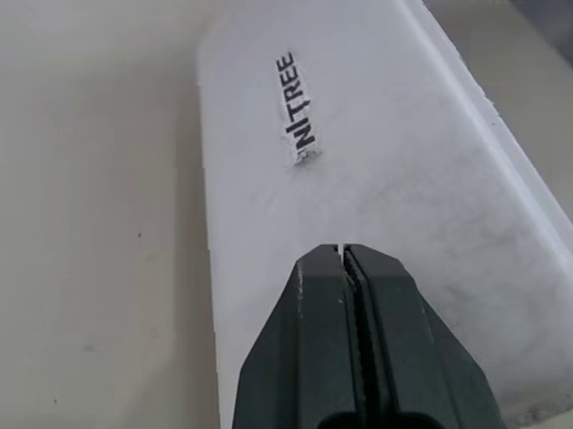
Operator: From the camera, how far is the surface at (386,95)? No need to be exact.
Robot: 0.12 meters
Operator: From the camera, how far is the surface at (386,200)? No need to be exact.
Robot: 0.11 meters
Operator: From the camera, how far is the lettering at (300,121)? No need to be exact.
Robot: 0.14 meters
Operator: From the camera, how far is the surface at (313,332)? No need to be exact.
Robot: 0.07 meters
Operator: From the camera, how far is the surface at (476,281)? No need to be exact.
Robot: 0.09 meters
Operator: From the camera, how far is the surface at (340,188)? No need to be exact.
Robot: 0.12 meters
